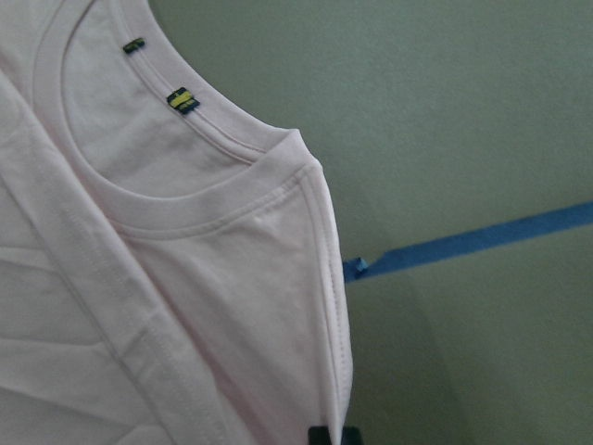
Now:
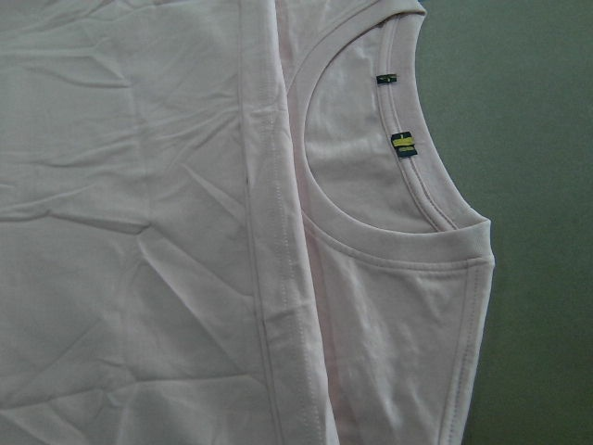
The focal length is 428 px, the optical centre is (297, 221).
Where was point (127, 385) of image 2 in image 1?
out of view
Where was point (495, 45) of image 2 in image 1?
out of view
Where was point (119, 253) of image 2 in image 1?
out of view
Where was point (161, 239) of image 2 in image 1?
out of view
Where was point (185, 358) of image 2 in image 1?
out of view
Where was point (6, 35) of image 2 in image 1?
out of view
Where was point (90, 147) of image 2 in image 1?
out of view
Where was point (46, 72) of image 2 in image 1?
out of view
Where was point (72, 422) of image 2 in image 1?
out of view
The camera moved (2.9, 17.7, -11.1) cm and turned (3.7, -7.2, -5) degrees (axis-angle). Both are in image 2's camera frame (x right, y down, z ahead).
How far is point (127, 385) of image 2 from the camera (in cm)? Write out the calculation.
Same point in image 1: out of view, so can't triangulate
Depth: about 22.8 cm
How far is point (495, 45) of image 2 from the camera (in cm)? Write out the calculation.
Same point in image 1: out of view, so can't triangulate
Depth: about 27.0 cm
